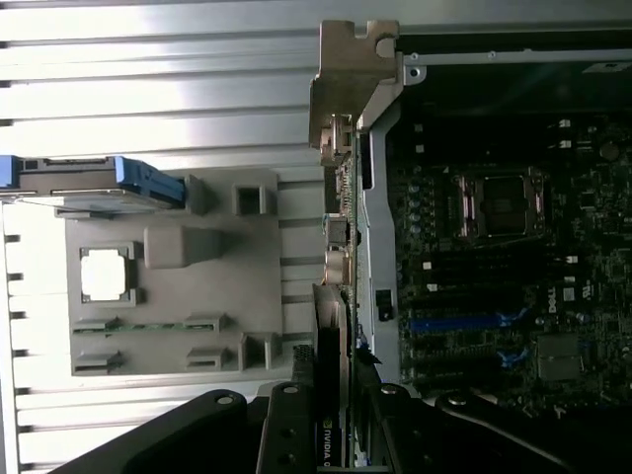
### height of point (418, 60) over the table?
Its height is 165 mm.

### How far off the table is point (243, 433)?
Its height is 309 mm.

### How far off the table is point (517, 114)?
It's 18 mm up.

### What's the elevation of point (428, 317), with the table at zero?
Its height is 16 mm.

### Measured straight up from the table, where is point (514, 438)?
It's 324 mm up.

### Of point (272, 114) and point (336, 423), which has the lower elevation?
It's point (272, 114).

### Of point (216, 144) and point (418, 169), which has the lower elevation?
It's point (216, 144).

